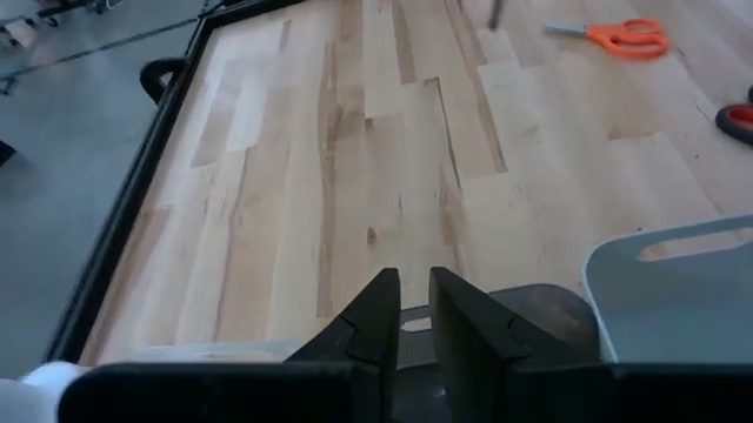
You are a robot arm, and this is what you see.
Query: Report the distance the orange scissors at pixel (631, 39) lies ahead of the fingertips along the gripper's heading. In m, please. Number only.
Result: 0.330
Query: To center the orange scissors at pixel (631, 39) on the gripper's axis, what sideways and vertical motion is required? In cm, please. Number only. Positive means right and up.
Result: (24.6, 9.3)
